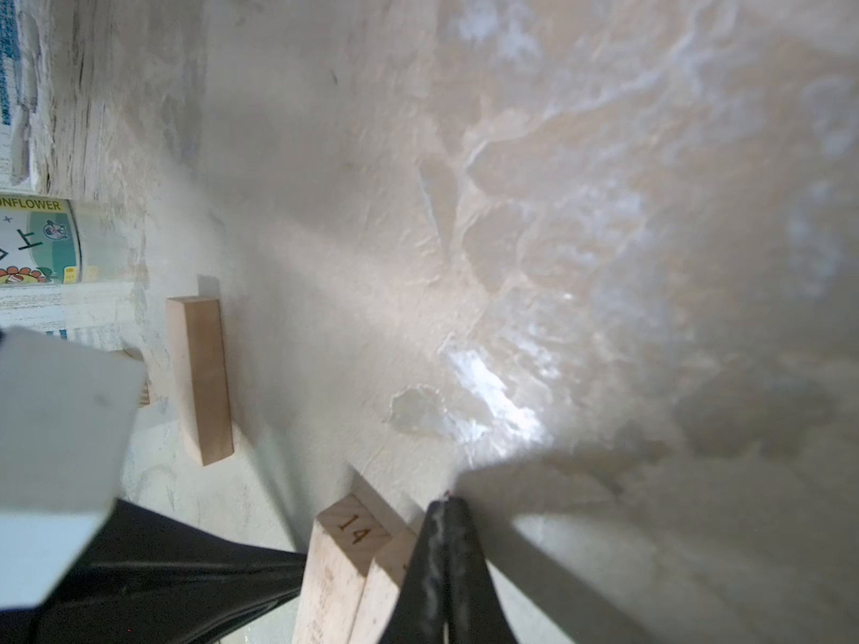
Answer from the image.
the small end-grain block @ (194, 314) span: 7.6 centimeters
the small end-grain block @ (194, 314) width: 2.4 centimeters
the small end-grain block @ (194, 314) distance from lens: 16.5 centimeters
